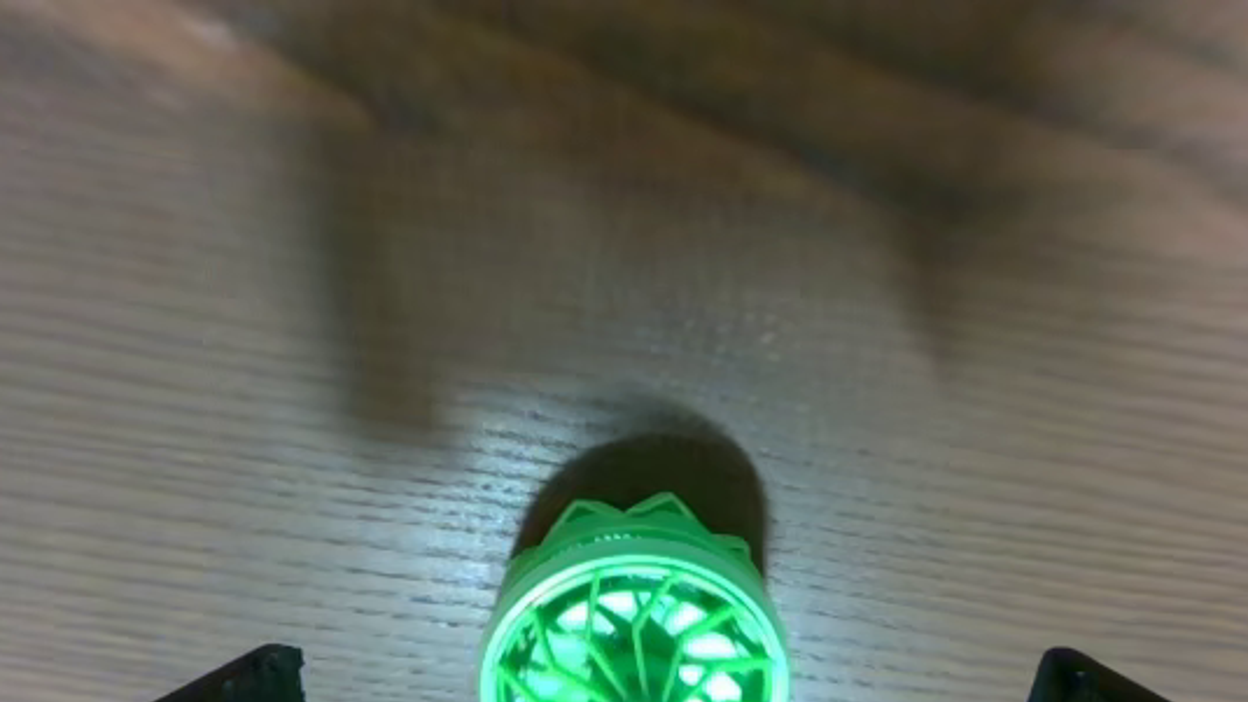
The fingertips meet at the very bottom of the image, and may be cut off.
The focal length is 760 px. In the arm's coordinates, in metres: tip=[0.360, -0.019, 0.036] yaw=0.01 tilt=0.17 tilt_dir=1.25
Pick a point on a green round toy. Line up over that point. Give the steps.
Green round toy: pixel (633, 661)
Going straight down, the gripper lands at: (642, 599)
Gap right in the image ≈ -0.002 m
Gap up in the image ≈ -0.010 m
Image right, in the arm's axes = (cos(yaw), sin(yaw)) = (cos(0.01), sin(0.01)) = (1.000, 0.010)
Image up, in the arm's axes = (-sin(yaw), cos(yaw)) = (-0.010, 1.000)
Move = gap right × image right + gap up × image up = -0.002 × (1.000, 0.010) + (-0.010) × (-0.010, 1.000) = (-0.002, -0.010) m
Goal = tip + move = (0.360, -0.019) + (-0.002, -0.010) = (0.358, -0.029) m
Length of the move = √((-0.002)² + (-0.010)²) = 0.010 m
Lined up to begin with (within 0.02 m)? 0.010 < 0.02, so yes
